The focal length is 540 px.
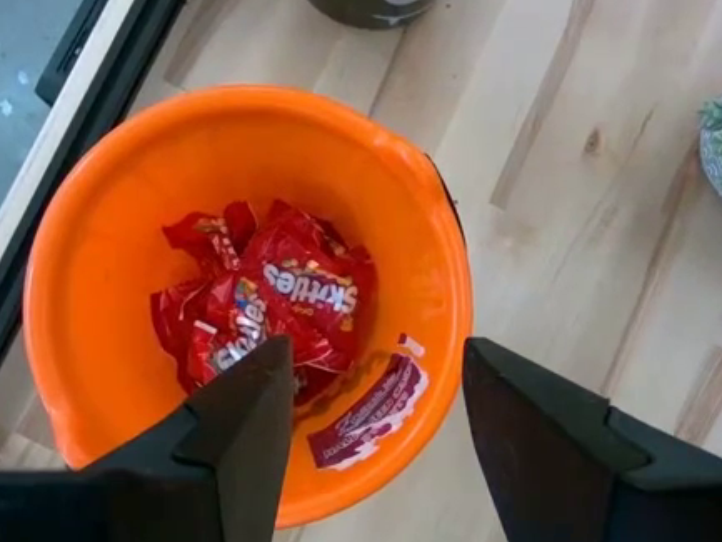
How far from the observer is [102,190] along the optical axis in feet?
0.66

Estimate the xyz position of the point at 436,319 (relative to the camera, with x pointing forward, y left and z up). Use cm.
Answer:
(22.6, -3.1, -2.0)

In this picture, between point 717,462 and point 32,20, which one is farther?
point 32,20

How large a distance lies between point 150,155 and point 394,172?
97mm

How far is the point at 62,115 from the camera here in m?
0.31

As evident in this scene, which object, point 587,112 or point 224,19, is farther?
point 587,112

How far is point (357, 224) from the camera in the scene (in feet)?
0.87

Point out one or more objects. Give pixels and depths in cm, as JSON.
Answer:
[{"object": "round orange plastic bucket", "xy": [95, 244], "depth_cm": 21.4}]

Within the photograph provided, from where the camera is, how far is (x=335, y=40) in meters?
0.34

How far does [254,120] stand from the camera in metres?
0.21

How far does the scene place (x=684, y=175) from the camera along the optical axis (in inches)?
14.60

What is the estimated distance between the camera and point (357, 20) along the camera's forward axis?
1.077 feet

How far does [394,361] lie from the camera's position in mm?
251

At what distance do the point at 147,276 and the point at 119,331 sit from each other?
1.45 inches

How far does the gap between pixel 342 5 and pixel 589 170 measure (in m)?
0.19

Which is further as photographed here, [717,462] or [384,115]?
[384,115]

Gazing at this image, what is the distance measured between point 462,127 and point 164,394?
24.1cm

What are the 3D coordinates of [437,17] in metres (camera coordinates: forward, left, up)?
(0.351, -0.049, 0.165)
